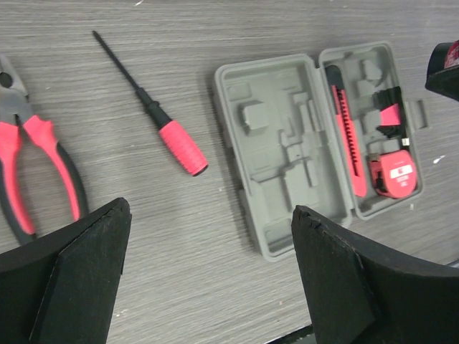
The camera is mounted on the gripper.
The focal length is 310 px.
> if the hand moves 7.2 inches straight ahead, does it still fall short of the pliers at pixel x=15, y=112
No.
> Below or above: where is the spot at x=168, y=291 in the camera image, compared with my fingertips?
Below.
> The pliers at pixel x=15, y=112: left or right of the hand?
Left.
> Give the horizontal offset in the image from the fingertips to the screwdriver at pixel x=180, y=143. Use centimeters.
Left by 3 centimeters.
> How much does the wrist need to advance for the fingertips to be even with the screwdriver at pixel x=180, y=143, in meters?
0.12 meters.
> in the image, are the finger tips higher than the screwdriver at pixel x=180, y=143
No.
